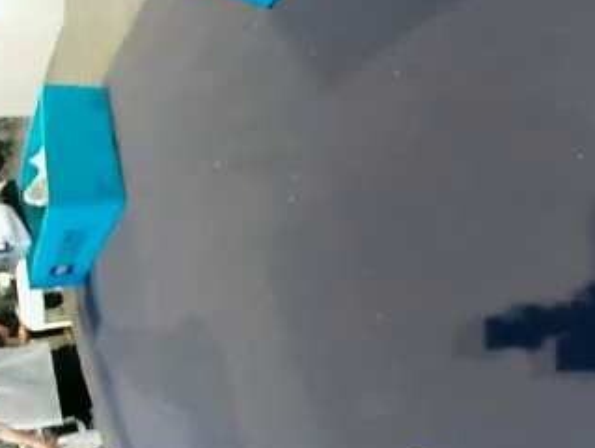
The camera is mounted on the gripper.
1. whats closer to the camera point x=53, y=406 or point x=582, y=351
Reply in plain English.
Point x=582, y=351 is the nearer one.
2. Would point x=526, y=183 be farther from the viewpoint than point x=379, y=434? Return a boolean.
false
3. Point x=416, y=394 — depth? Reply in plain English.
Its depth is about 268 mm.
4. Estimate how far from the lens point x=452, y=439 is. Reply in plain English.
Around 243 mm.
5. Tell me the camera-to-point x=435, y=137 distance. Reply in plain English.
Close to 267 mm.
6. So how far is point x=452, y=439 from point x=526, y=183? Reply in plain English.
It comes to 189 mm.
